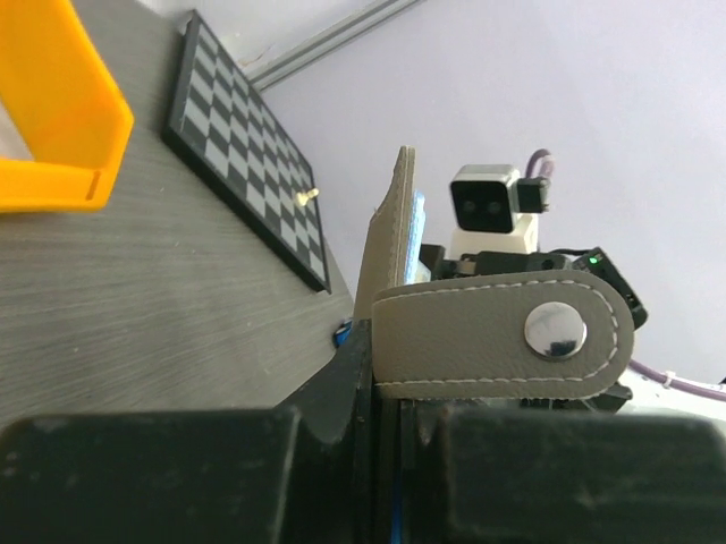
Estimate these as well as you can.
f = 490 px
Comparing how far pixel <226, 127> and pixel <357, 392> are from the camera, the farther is pixel <226, 127>.
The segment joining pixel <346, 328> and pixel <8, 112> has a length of 47.4 cm.
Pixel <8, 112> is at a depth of 33.0 cm.
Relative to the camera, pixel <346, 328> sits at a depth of 71.5 cm.
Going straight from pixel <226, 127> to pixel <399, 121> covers 35.0 cm.
